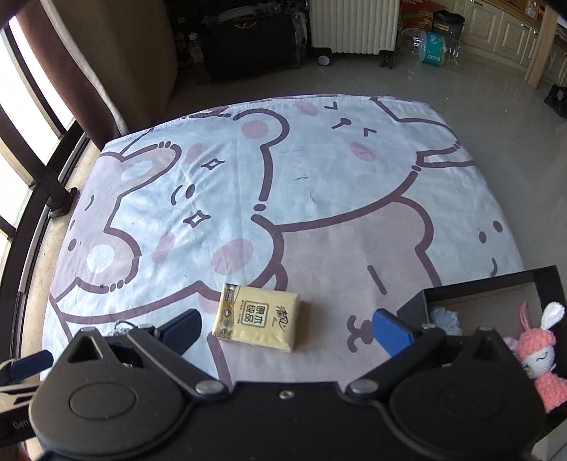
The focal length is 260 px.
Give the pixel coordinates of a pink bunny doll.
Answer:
[539,357]

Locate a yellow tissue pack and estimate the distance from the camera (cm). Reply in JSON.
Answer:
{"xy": [257, 320], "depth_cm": 23.0}

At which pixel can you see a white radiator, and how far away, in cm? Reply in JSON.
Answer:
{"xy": [351, 24], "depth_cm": 72.1}

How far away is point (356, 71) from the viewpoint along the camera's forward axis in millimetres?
846

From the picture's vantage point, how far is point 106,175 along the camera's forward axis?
1.328 ft

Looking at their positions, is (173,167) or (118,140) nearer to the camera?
(173,167)

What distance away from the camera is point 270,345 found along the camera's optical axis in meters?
0.220

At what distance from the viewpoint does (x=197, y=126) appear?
420 mm

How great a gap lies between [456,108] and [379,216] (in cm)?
78.8

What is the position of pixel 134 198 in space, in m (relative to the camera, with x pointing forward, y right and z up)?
(0.361, -0.244, 0.075)

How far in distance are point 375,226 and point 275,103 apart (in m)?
0.294

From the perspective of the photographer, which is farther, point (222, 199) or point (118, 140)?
point (118, 140)

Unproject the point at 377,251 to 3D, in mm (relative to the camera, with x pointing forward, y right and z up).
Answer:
(282, 98, -6)

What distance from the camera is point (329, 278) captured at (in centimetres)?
27.1

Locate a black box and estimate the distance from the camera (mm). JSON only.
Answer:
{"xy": [479, 284], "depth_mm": 194}

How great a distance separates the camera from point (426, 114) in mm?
405

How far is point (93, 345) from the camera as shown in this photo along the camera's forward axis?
67 mm

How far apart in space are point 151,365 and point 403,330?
89 millimetres

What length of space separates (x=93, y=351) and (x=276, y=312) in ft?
0.581

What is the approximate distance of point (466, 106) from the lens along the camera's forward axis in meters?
0.726

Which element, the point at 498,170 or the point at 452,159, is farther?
the point at 498,170
